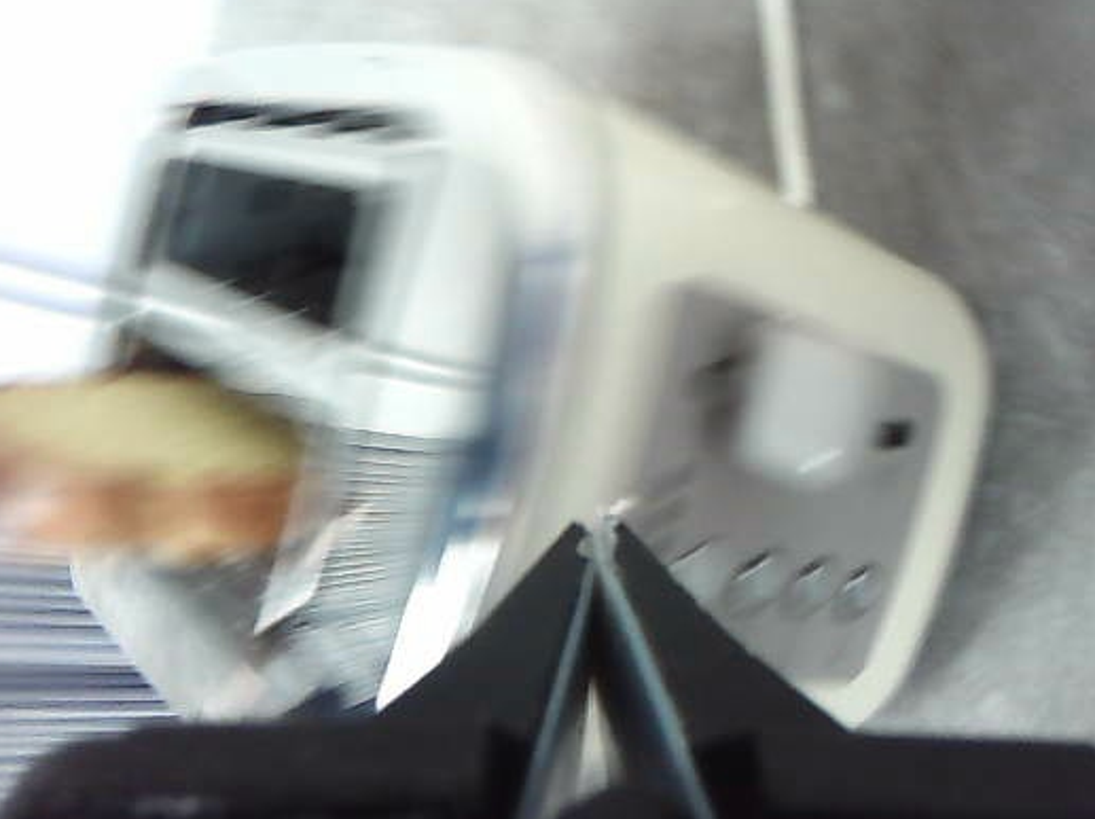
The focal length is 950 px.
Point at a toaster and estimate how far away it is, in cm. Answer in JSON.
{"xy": [530, 318], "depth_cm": 16.4}
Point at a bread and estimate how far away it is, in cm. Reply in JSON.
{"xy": [162, 466], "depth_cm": 20.9}
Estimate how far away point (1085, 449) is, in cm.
26.6
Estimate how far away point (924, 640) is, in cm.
28.8
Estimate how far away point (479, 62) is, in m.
0.184
